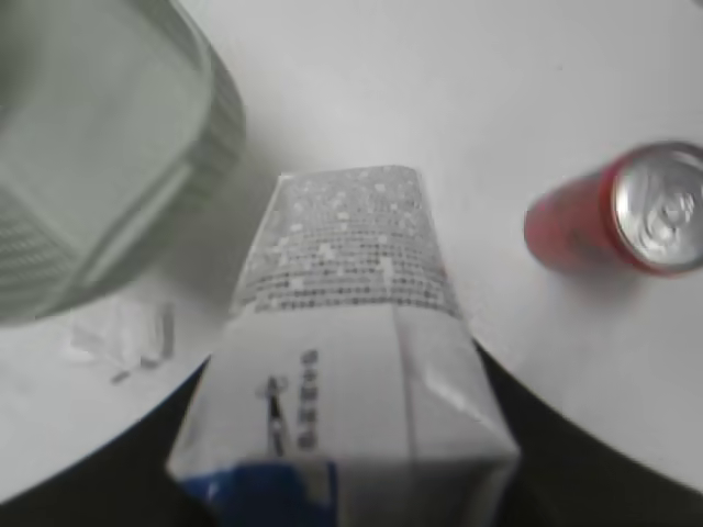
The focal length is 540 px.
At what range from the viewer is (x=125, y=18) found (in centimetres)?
33.9

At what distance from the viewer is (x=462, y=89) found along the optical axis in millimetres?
352

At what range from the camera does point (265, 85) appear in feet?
1.19

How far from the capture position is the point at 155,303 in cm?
37.2

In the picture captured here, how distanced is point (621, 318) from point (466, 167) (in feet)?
0.45

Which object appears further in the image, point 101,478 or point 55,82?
point 55,82

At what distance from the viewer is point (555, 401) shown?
0.35m

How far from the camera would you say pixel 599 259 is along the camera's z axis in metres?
0.26

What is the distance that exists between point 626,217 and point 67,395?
366 millimetres

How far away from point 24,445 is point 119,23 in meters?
0.29

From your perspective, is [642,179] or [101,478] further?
[642,179]

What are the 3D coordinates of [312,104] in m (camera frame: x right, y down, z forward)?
(-0.028, -0.093, 0.361)

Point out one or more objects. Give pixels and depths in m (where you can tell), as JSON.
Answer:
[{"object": "basket", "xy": [100, 154], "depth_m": 0.341}, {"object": "milk", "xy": [346, 318]}]

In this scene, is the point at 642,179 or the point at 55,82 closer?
the point at 642,179

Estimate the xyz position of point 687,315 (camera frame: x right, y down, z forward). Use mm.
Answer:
(210, 46, 343)

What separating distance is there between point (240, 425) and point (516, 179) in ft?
1.03

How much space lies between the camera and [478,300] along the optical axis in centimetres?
35.3

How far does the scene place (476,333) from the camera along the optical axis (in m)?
0.35
